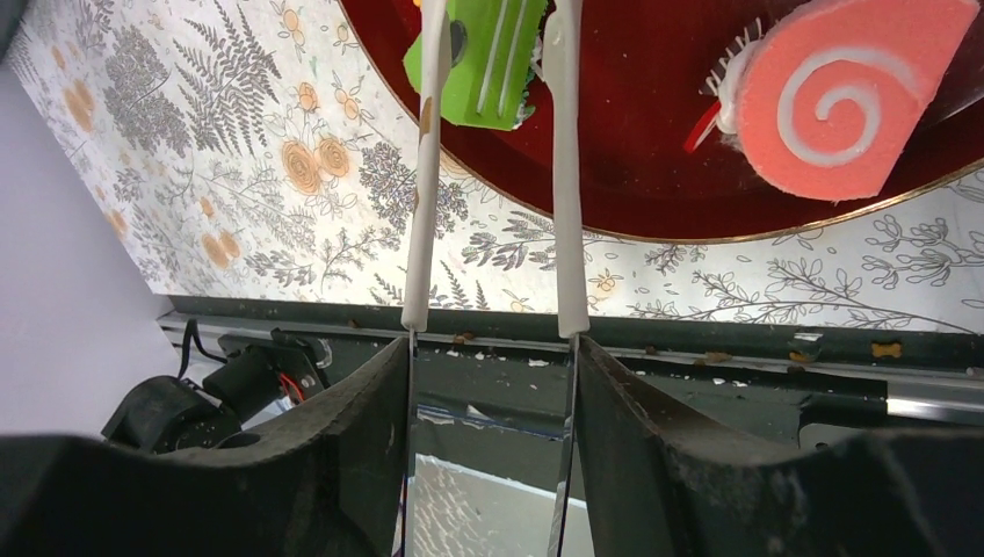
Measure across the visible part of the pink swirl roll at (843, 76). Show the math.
Actual size ≈ 4.6 cm
Edge pixels: (766, 37), (921, 116)
Apparent size = √((921 - 766)² + (116 - 37)²) = 174 px
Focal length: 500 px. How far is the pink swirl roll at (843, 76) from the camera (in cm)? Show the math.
Distance = focal length · actual size / apparent size = 500 · 4.6 / 174 = 13.2 cm
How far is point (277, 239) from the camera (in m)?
0.425
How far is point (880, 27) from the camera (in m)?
0.128
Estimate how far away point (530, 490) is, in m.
0.389
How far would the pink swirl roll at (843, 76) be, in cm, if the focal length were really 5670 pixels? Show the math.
Distance = focal length · actual size / apparent size = 5670 · 4.6 / 174 = 149.9 cm
